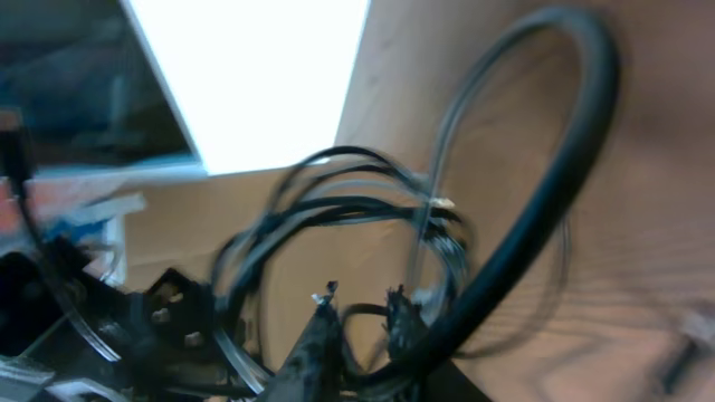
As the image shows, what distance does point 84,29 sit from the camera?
25.77 inches

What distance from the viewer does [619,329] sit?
8.74 inches

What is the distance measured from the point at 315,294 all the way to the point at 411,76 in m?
0.692

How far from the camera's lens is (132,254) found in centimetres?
93.4

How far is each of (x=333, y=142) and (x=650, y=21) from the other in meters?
0.833

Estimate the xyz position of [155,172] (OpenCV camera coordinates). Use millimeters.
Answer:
(-555, -75, 1008)

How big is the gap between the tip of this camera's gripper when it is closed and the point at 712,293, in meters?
0.188

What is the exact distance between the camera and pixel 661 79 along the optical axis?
181mm

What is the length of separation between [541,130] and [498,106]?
54mm

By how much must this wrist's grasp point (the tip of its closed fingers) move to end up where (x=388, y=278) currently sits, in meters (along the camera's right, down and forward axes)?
(0.063, 0.112, 0.575)

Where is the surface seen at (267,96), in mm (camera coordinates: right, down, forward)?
(-186, -221, 778)

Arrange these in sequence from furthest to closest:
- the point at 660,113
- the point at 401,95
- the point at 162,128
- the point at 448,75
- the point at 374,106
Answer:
1. the point at 162,128
2. the point at 374,106
3. the point at 401,95
4. the point at 448,75
5. the point at 660,113

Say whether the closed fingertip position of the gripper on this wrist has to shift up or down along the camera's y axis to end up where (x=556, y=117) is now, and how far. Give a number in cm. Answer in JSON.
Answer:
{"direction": "up", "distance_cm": 9.1}

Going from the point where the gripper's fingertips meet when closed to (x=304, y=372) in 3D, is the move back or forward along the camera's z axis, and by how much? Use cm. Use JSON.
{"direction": "back", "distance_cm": 3.1}

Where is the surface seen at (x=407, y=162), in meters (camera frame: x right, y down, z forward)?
(0.075, -0.052, 0.514)

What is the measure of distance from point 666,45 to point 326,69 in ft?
2.025

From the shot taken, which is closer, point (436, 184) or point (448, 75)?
point (448, 75)

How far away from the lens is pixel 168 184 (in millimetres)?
1008

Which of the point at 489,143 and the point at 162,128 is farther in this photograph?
the point at 162,128

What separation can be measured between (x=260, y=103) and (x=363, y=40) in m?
0.285

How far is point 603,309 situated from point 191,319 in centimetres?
25.4

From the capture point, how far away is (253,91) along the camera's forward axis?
754 mm

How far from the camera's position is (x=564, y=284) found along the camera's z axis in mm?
260

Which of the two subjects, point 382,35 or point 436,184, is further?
point 382,35

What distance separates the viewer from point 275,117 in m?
0.858

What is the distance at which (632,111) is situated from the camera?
0.643ft

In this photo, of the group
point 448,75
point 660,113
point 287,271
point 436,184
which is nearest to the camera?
point 660,113
